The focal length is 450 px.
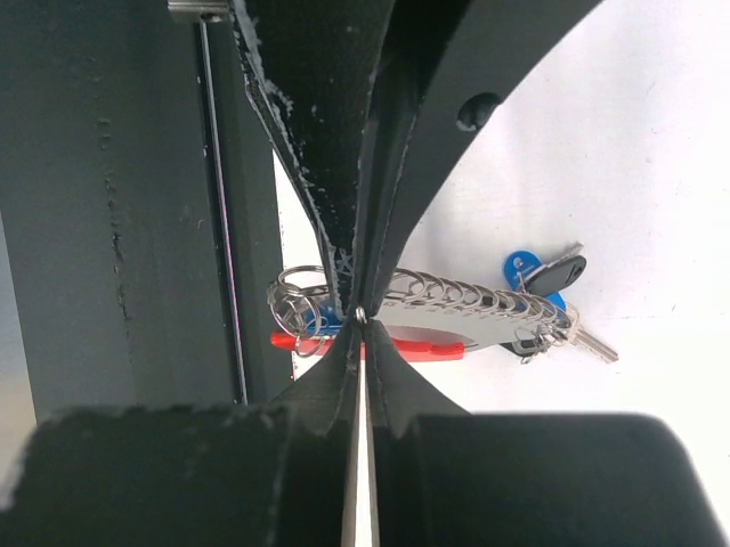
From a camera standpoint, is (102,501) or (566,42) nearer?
(102,501)

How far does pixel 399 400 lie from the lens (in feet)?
0.27

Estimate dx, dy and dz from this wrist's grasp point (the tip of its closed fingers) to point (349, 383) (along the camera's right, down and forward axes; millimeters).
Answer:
(-2, 4, -56)

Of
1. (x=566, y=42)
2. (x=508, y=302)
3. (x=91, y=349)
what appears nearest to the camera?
(x=508, y=302)

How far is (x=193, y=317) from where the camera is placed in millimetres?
266

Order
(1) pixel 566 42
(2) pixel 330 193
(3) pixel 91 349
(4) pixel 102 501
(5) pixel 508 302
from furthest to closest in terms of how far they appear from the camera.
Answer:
(3) pixel 91 349 → (1) pixel 566 42 → (5) pixel 508 302 → (2) pixel 330 193 → (4) pixel 102 501

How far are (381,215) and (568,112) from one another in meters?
0.19

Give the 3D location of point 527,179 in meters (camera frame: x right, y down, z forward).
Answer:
(0.090, -0.056, 0.249)

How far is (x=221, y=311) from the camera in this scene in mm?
266

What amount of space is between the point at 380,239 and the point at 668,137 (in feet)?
0.73

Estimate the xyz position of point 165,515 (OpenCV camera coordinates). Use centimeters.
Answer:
(-1.3, 1.6, 2.9)

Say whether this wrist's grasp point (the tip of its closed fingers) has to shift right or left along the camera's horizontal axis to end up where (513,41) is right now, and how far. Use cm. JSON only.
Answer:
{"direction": "right", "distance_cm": 2.3}

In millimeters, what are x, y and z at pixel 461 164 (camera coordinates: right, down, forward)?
(53, -64, 249)

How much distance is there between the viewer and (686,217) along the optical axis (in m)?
0.25

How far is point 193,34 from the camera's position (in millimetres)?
246

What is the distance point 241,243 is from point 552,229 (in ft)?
0.59

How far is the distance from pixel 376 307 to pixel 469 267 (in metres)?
0.13

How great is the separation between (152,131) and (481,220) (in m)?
0.20

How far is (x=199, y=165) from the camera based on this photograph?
0.835ft

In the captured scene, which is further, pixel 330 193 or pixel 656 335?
pixel 656 335

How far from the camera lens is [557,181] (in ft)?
0.81

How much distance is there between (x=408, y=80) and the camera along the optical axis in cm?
7.4

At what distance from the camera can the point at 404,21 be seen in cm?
6.8

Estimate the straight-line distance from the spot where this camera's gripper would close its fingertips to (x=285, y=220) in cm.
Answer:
12.9

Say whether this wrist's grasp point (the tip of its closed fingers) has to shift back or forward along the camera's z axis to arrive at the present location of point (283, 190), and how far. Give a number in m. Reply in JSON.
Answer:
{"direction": "forward", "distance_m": 0.107}

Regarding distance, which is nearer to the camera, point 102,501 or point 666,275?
point 102,501

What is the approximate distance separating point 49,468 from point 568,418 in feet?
0.12
